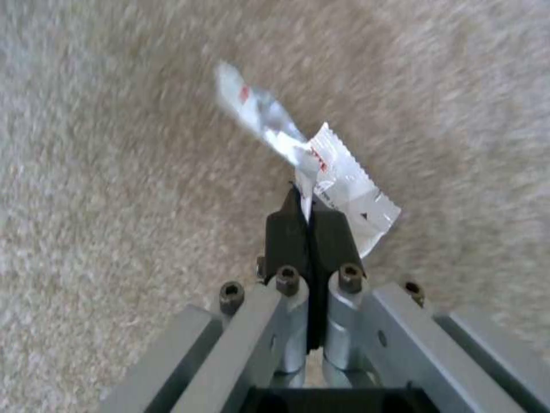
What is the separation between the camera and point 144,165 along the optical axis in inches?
5.65

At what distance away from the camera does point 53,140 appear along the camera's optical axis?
142 mm

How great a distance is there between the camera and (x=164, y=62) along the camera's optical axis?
14.1 cm

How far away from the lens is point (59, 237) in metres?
0.143

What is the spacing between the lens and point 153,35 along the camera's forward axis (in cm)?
14.0

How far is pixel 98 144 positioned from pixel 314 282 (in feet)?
0.397

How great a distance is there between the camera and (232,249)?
0.474 feet

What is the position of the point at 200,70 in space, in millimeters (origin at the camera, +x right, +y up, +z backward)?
(-38, 52, -140)

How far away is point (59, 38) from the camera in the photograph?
0.138 m

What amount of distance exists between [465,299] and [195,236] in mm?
139

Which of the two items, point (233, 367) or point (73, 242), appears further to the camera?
point (73, 242)

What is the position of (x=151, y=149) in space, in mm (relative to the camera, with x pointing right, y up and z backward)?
(-64, 22, -143)

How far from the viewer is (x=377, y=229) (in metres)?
0.145

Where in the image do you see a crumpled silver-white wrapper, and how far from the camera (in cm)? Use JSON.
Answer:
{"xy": [344, 184], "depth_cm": 14.3}

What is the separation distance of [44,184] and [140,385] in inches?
5.06

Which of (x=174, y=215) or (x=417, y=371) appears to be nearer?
(x=417, y=371)

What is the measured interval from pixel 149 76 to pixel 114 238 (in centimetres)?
6.6
